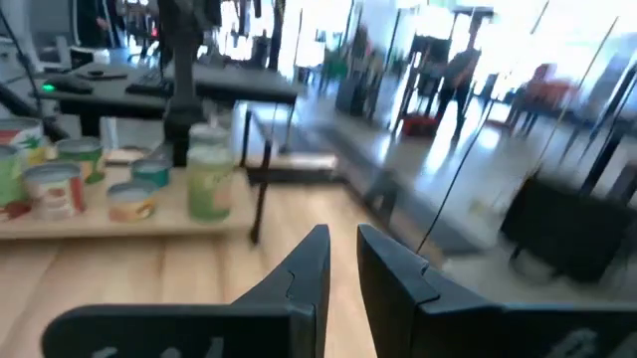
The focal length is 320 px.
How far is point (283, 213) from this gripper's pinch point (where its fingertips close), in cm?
54.3

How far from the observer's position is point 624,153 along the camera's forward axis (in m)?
2.51

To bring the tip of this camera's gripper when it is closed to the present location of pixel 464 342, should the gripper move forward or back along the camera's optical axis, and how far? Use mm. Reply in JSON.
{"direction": "back", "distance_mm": 64}

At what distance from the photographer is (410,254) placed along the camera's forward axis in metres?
0.08

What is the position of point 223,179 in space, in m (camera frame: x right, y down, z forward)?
(-0.136, -0.003, 0.473)

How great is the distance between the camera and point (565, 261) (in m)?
1.97

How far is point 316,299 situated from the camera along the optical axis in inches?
2.38

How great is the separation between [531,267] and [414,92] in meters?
2.92

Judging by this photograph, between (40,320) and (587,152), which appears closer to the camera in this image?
(40,320)

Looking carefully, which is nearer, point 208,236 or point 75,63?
point 208,236

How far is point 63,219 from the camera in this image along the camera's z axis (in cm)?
43.9

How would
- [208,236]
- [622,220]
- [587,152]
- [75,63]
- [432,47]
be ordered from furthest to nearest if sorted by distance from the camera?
[432,47]
[587,152]
[622,220]
[75,63]
[208,236]

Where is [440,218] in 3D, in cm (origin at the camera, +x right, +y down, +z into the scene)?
(101.2, 29.9, 263.3)

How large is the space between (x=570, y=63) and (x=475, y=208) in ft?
6.18

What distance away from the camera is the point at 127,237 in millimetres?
496

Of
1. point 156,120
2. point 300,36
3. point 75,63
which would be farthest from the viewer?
point 300,36

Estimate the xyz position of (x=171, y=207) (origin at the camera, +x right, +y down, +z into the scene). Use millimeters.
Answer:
(-231, 41, 514)

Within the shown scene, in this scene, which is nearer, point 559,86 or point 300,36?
point 559,86

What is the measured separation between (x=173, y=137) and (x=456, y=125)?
14.097 ft

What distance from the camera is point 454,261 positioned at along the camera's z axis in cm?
210.8

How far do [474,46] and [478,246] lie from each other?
280.4 centimetres

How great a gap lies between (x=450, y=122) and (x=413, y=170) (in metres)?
1.28

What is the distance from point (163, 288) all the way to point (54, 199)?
188 mm

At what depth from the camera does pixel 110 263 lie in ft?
1.45

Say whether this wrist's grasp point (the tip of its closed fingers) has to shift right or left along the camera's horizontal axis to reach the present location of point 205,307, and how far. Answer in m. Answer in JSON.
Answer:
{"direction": "left", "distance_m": 0.023}

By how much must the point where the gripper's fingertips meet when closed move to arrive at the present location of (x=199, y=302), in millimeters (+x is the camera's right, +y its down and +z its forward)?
(-159, 136, 300)

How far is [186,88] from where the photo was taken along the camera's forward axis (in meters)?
0.62
